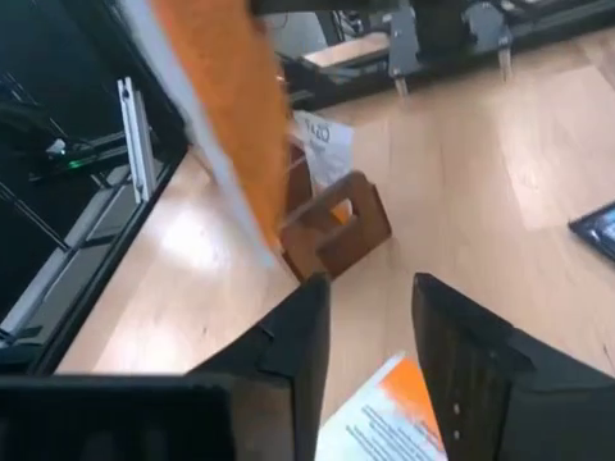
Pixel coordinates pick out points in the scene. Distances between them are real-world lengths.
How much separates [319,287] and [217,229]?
32.7 cm

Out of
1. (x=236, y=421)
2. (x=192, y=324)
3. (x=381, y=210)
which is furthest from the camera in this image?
(x=192, y=324)

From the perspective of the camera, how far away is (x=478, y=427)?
0.225ft

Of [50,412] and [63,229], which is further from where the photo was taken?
[63,229]

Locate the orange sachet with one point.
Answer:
[223,122]

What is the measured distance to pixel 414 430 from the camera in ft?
0.661

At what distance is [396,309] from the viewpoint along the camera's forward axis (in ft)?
0.860

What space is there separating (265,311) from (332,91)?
288mm

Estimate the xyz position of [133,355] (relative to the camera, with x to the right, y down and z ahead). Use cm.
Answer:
(-13.4, 9.7, 33.1)

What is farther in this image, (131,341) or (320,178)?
(131,341)

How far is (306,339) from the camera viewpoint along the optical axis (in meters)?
0.069

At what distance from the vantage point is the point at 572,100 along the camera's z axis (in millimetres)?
331

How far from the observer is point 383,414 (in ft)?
0.699

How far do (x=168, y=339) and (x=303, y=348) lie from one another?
0.948 feet

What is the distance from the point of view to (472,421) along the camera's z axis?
0.071m

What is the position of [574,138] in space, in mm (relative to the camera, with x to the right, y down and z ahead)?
(203, -70, 300)

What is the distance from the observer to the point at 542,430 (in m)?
0.051

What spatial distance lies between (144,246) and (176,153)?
17.6cm
